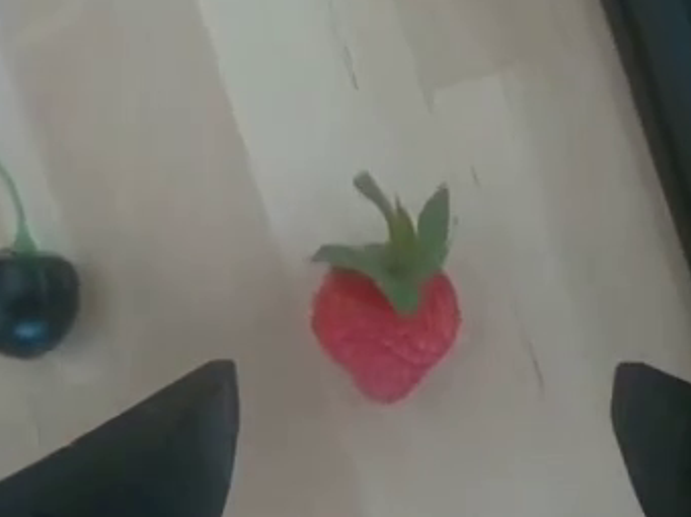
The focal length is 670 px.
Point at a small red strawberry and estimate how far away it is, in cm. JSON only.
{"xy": [386, 313], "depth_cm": 14.1}
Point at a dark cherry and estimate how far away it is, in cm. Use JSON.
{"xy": [21, 284], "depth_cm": 14.1}
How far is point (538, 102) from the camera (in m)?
0.17
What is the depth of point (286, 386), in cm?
16.2
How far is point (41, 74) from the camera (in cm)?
15.8
